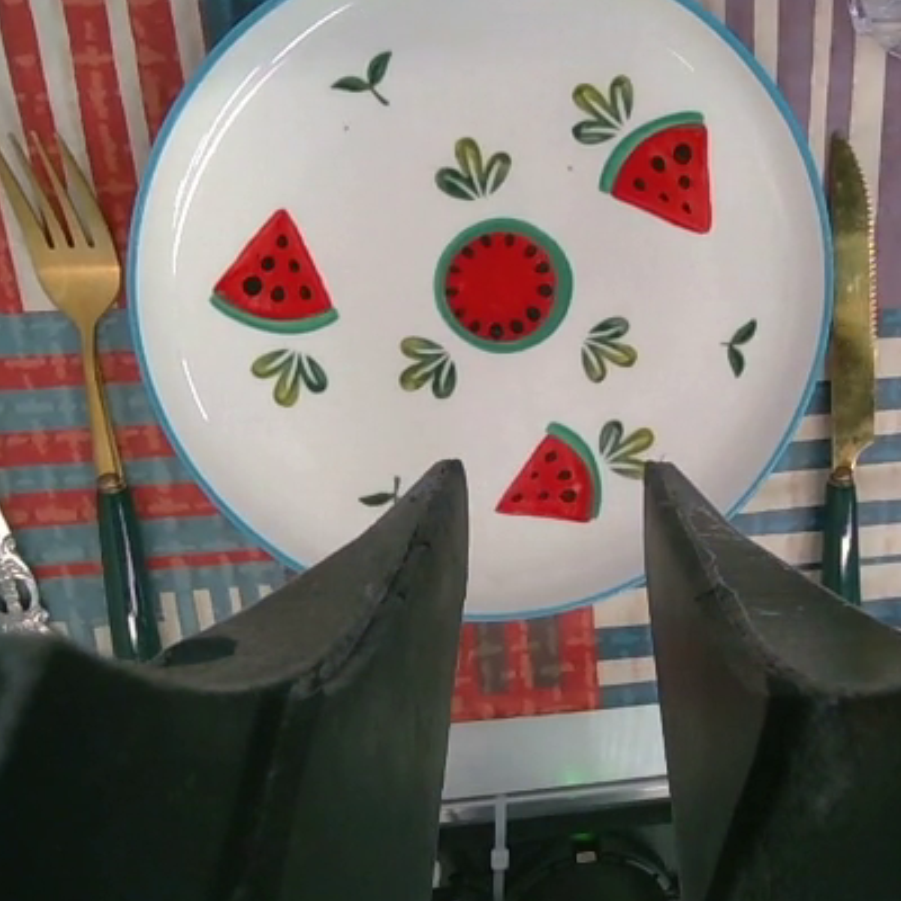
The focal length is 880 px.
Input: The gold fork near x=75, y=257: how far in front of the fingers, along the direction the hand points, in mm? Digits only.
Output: 109
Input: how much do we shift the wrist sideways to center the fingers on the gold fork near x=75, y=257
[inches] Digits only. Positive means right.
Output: -5.5
